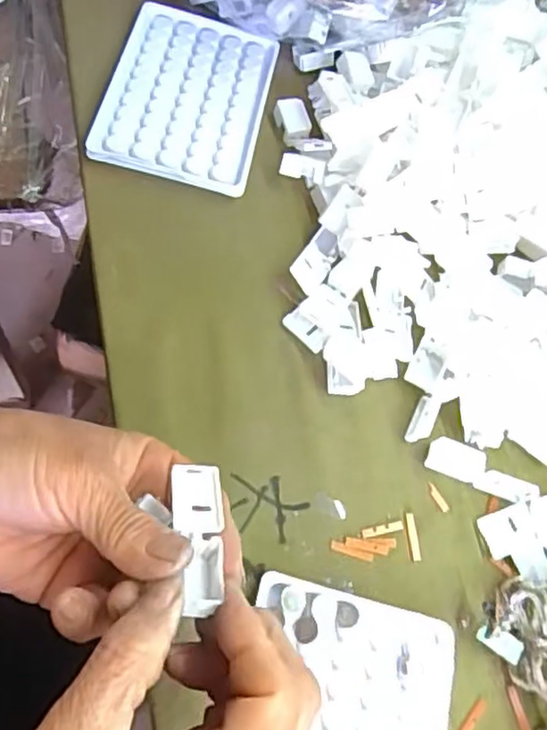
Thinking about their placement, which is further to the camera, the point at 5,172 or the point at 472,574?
the point at 5,172

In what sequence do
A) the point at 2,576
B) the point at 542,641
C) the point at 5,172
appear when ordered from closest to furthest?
the point at 2,576
the point at 542,641
the point at 5,172

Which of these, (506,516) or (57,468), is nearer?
(57,468)

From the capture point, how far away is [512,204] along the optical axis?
38.0cm

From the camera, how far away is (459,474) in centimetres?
34.7

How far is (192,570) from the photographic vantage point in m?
0.257

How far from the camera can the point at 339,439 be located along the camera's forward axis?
34.7cm

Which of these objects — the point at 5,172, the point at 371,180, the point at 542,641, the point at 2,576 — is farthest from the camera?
the point at 5,172

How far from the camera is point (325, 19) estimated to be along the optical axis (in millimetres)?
375

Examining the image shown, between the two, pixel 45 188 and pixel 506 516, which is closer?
pixel 506 516

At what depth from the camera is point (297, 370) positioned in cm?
35.0

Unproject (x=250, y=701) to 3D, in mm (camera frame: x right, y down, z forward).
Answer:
(-7, 101, 214)

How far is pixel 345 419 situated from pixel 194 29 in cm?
26.7

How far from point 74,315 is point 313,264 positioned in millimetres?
646

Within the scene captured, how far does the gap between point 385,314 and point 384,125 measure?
0.116 meters

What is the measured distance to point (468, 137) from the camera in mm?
367

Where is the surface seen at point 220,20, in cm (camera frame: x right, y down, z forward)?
(-3.5, -23.1, 40.5)

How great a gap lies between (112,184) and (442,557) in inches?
10.50

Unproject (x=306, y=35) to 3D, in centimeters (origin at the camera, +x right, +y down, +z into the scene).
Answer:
(2.1, -20.9, 38.5)

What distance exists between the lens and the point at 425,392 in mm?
357

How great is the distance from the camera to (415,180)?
0.369m

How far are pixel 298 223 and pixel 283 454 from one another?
0.439ft

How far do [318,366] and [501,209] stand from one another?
0.492 ft
